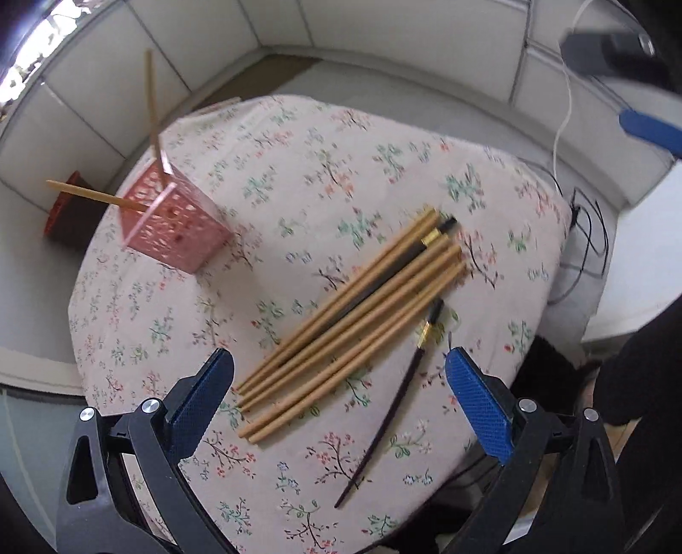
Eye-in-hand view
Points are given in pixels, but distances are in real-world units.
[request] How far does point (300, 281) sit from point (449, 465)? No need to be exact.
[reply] 204 mm
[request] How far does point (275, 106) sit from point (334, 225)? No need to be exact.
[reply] 243 mm
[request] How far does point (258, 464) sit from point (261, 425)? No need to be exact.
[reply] 42 mm
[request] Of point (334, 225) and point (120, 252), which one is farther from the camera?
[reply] Point (120, 252)
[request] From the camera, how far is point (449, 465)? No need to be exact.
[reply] 157 mm
